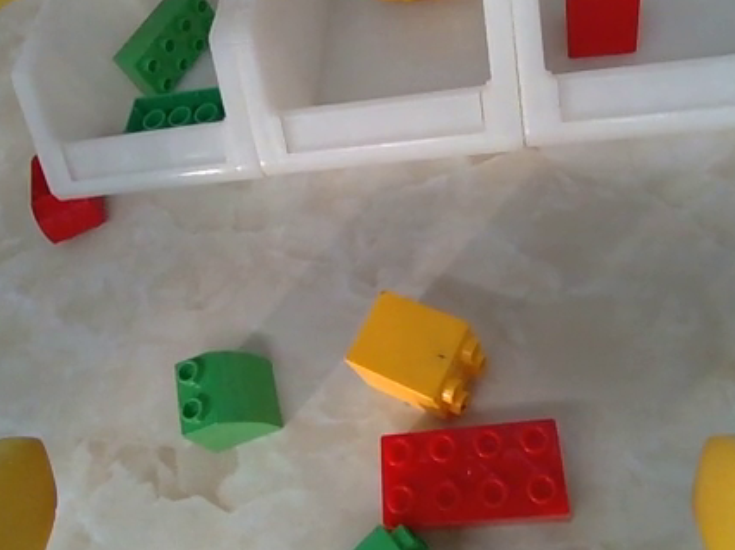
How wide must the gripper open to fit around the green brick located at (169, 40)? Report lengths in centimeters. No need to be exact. 4 centimeters
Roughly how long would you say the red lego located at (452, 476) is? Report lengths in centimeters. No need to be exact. 6 centimeters
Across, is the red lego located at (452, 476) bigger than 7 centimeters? No
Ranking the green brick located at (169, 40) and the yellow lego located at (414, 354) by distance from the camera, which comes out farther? The green brick
